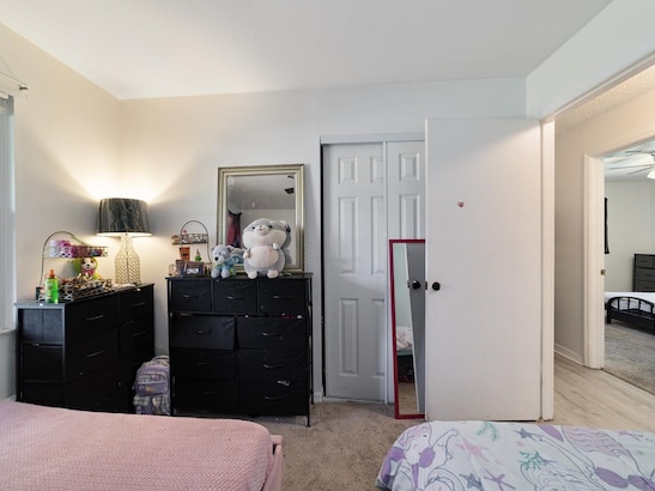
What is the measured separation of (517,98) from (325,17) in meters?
1.59

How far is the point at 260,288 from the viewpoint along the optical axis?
6.48ft

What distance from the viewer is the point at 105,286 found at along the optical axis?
1.89m

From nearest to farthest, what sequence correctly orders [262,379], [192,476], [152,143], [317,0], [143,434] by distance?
1. [192,476]
2. [143,434]
3. [317,0]
4. [262,379]
5. [152,143]

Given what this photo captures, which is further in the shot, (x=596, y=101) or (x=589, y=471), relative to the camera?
(x=596, y=101)

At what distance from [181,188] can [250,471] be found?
211 cm

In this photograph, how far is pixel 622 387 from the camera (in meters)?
2.56

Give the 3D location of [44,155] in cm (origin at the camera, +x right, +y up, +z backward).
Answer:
(-177, 57, -178)

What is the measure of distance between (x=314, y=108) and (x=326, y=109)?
0.31 ft

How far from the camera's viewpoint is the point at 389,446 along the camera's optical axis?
182 cm

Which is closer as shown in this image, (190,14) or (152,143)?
(190,14)

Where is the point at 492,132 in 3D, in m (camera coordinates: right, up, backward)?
(1.11, 0.76, -2.07)

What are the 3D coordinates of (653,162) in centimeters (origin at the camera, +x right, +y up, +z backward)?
(417, 106, -403)

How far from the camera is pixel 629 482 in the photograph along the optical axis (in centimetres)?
92

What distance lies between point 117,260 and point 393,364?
2250 millimetres

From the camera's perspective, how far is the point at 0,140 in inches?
62.3

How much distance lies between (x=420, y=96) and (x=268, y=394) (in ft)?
8.00

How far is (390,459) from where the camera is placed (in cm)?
137

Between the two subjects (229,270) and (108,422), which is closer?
(108,422)

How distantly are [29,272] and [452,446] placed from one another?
7.76 feet

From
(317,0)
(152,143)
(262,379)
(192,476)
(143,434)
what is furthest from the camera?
(152,143)

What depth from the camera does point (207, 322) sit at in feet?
6.53

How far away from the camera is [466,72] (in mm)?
2189
